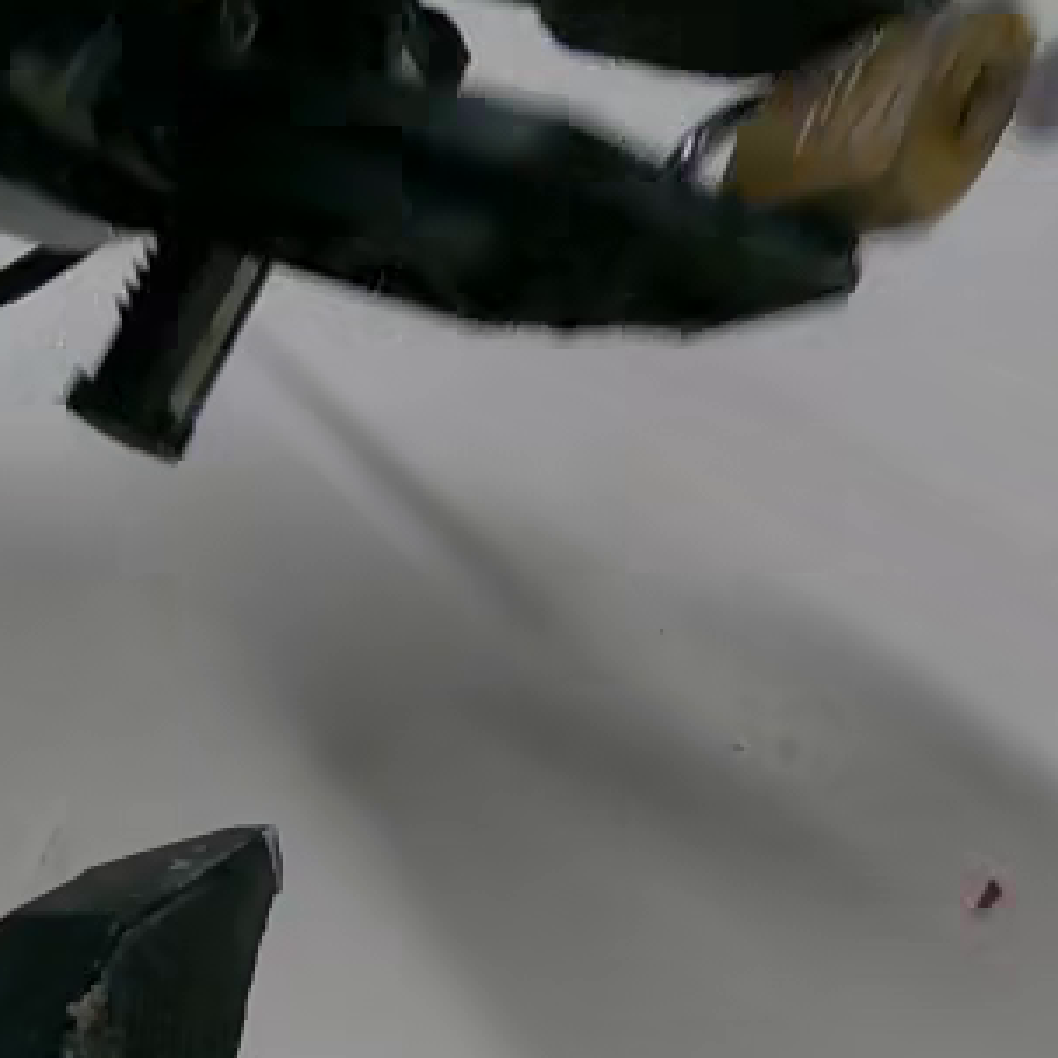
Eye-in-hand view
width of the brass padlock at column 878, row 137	1.9 cm
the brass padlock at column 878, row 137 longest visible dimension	2.9 cm
